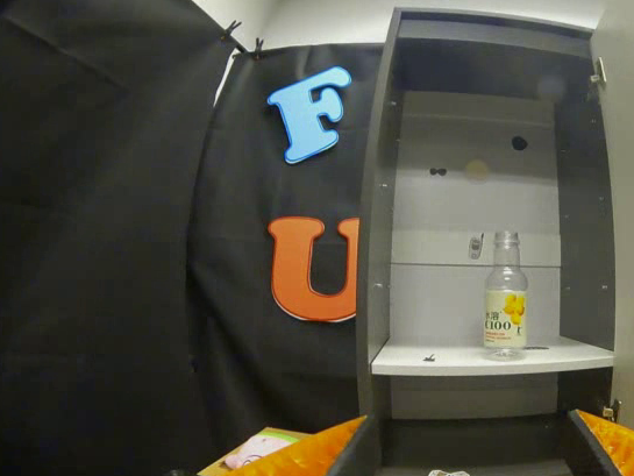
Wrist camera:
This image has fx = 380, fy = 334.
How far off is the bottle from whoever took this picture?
45.4 cm.
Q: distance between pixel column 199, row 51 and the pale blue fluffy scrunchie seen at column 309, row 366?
I can't tell, because I don't see any pale blue fluffy scrunchie.
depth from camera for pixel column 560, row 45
46.3 cm.
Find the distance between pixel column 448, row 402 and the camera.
63.2 cm.
